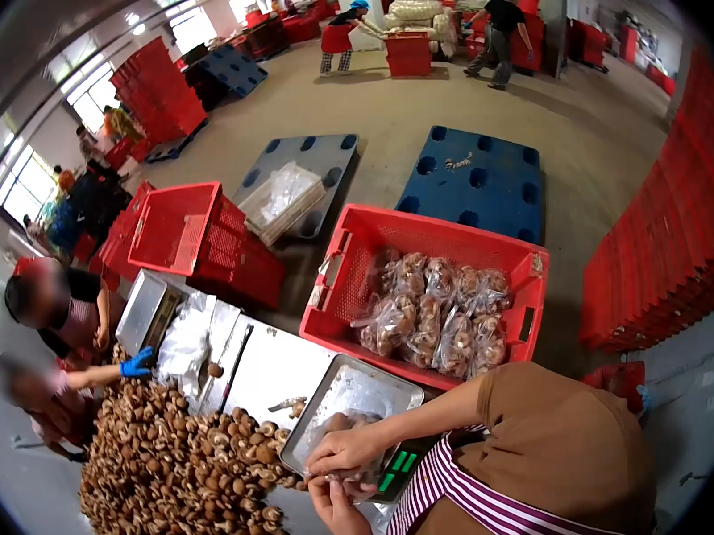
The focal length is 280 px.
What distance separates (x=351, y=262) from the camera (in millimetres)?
840

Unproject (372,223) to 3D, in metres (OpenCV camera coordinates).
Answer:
(0.048, -0.140, 0.857)

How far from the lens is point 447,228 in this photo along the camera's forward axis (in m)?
0.747

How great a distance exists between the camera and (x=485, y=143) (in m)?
1.933

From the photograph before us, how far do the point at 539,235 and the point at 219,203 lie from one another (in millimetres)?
1894

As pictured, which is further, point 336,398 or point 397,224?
point 397,224

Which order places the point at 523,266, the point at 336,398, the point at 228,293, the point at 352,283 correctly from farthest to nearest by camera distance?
the point at 228,293
the point at 352,283
the point at 523,266
the point at 336,398

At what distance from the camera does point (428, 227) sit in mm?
792

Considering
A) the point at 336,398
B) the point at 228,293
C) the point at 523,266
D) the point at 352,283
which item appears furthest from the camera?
the point at 228,293

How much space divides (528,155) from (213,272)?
94.01 inches

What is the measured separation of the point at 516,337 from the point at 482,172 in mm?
1620

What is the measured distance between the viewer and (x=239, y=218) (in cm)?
127.3

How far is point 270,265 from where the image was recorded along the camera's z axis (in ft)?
5.733

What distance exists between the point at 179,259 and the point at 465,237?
59.12 inches

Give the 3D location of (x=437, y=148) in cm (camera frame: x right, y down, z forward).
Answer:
(66.6, -97.1, 202.8)

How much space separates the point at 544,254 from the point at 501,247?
0.475 feet

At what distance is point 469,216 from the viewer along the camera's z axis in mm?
1675

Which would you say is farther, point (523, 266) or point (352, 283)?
point (352, 283)

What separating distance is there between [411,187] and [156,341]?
1808mm

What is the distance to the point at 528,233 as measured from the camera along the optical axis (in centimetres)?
154.0

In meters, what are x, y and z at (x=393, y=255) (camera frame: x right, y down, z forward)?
(0.127, -0.043, 0.950)

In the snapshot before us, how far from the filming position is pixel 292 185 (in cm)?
195.4
